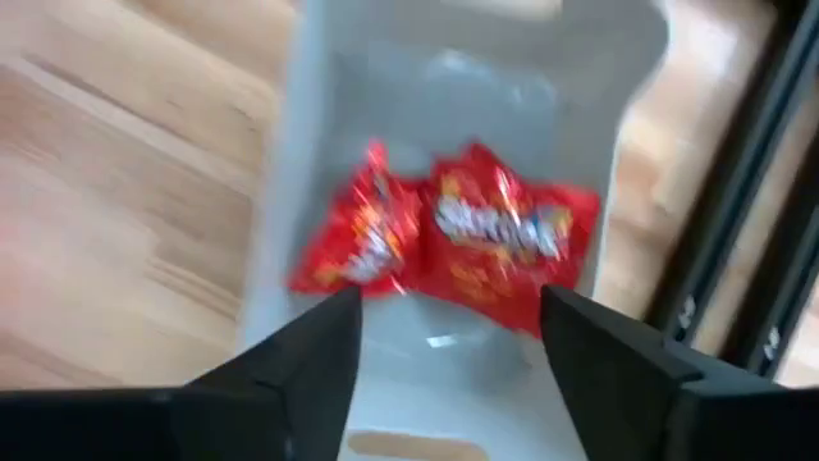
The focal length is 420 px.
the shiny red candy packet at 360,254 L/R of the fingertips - left
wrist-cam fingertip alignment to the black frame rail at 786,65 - right: 20.0 cm, then up: 6.1 cm
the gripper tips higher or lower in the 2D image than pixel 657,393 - higher
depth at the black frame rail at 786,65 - 23.5 cm
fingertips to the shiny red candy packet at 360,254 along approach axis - 5.5 cm
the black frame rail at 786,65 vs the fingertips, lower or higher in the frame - higher
